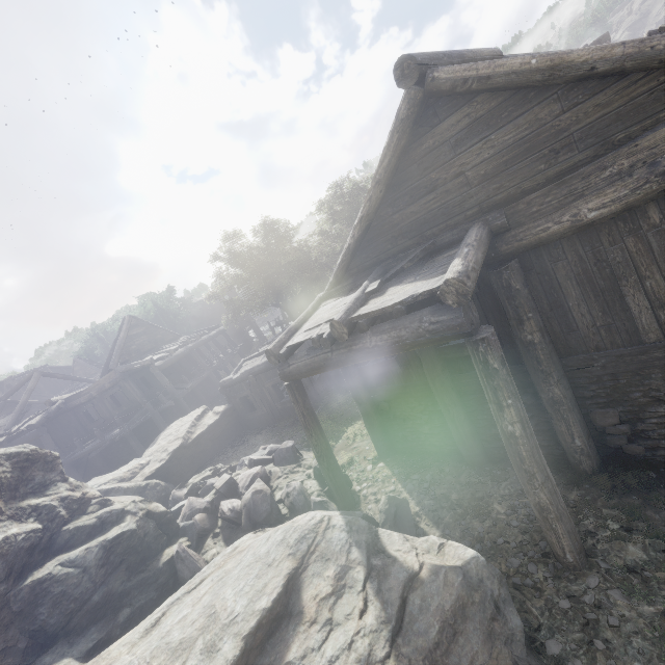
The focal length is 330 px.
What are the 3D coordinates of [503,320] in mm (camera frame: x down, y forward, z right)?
(-230, 6402, 3291)

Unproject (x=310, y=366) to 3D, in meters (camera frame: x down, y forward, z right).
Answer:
(0.69, 6.80, -0.46)

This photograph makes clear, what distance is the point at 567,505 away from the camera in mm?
5887

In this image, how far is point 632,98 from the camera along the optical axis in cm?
434

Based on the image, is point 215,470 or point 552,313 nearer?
point 552,313

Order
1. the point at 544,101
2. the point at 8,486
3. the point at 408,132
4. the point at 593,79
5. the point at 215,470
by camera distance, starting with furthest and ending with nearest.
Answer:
the point at 215,470 > the point at 8,486 > the point at 408,132 > the point at 544,101 > the point at 593,79

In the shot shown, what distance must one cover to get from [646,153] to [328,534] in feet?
23.5

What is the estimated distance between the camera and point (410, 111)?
555 centimetres

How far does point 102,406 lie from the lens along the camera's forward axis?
834 inches

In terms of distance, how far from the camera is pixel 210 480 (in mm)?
10875

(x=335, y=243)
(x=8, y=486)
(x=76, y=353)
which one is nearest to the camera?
(x=8, y=486)

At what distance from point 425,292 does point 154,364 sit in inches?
787

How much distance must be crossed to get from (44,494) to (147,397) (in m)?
15.0

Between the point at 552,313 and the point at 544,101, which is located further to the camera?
the point at 552,313

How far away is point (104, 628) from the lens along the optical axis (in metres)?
6.34

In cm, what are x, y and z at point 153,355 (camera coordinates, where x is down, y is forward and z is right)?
(157, 2231, -1203)

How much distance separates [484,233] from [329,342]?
3.26 meters

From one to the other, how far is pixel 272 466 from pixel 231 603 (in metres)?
5.55

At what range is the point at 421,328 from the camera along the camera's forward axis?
498cm

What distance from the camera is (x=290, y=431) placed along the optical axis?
14211mm

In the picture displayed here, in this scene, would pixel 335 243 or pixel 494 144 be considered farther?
pixel 335 243

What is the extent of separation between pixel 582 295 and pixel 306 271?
97.5 feet

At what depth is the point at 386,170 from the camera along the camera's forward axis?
630cm
